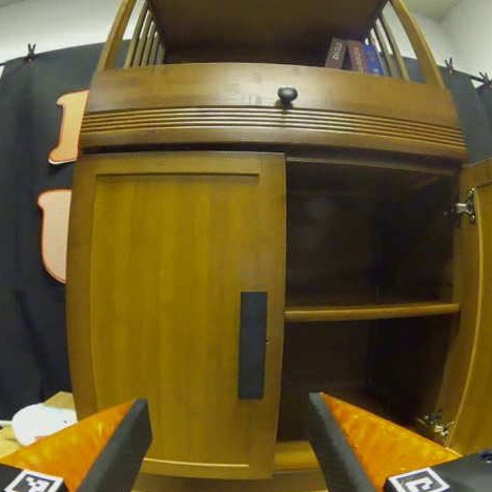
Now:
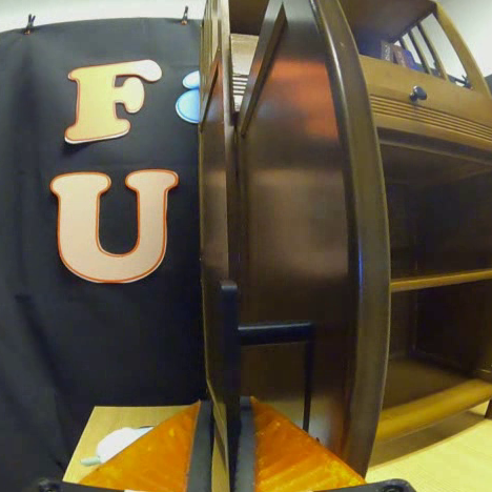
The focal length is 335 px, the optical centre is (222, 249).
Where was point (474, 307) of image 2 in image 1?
[420, 348]
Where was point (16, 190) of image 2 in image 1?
[15, 203]
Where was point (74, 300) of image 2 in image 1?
[53, 298]
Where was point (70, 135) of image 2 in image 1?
[53, 156]
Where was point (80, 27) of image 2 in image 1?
[74, 53]
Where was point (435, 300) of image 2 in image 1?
[390, 329]
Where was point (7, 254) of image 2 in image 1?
[6, 257]
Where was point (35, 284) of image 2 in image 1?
[27, 283]
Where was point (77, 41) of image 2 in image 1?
[70, 67]
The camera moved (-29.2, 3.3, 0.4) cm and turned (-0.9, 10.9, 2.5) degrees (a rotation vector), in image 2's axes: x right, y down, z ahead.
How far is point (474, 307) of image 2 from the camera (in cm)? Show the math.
Same point in image 1: (420, 348)
Lens distortion: too large to triangulate
Depth by eye ≈ 58.3 cm
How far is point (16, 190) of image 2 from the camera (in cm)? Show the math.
Same point in image 1: (15, 203)
Lens distortion: too large to triangulate
Depth by eye ≈ 82.1 cm
